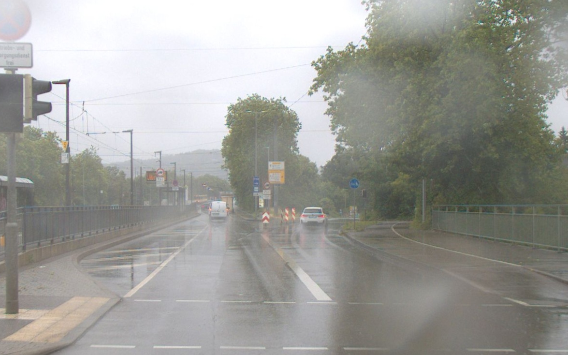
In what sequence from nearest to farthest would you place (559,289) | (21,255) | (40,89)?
1. (40,89)
2. (559,289)
3. (21,255)

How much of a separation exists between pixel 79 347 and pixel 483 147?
1243 inches

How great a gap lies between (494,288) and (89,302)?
25.5 feet

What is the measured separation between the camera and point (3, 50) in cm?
1017

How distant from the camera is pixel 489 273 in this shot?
54.9 feet

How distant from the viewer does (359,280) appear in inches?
1861

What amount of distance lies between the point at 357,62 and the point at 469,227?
10.9 m

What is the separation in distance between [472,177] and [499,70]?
519 centimetres

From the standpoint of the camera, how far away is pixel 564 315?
11.6 meters

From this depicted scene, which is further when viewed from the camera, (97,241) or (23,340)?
(97,241)

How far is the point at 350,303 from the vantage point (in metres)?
47.1

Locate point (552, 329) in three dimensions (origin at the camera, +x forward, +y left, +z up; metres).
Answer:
(10.08, -3.43, -1.86)

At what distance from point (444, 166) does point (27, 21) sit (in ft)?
103

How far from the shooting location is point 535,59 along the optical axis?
4193cm

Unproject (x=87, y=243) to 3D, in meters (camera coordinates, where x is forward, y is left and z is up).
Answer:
(24.68, 6.30, -2.01)

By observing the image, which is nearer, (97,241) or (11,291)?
(11,291)

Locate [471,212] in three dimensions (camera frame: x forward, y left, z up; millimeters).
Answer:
(38500, -9151, -1626)

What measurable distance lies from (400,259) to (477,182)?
55.6 feet

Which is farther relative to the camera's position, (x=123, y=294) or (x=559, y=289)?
(x=559, y=289)

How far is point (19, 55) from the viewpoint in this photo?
403 inches

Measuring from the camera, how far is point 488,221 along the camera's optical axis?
30.3 metres

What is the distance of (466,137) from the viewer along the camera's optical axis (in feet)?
130

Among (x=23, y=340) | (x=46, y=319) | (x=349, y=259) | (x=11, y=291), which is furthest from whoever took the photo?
(x=349, y=259)
